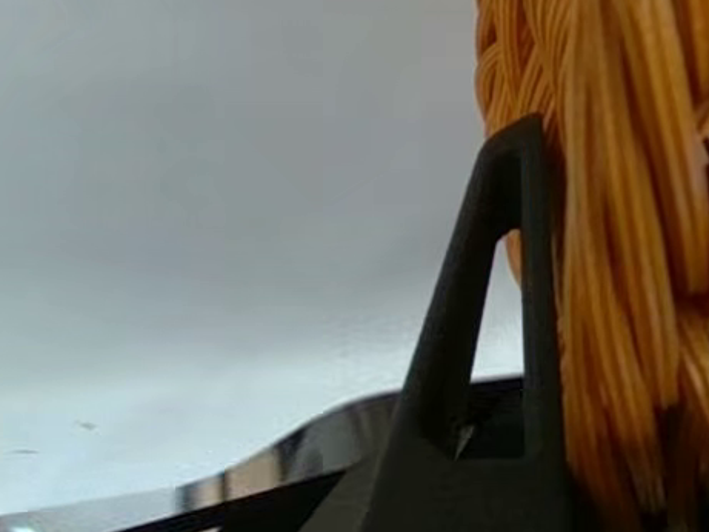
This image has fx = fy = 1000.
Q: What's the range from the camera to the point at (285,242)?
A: 0.265 metres
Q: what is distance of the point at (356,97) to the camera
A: 0.249 metres
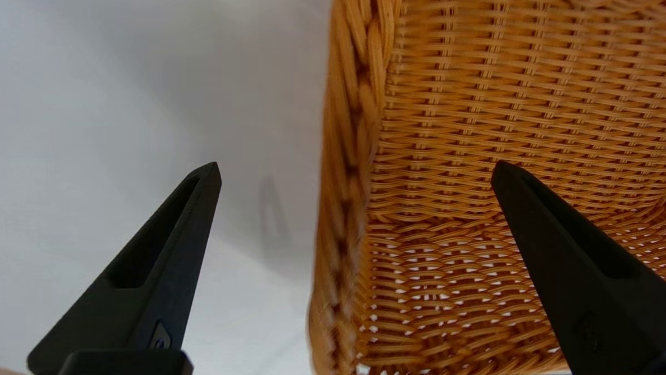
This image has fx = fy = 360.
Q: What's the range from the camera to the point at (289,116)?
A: 0.178 metres
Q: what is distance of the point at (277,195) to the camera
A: 0.197 metres
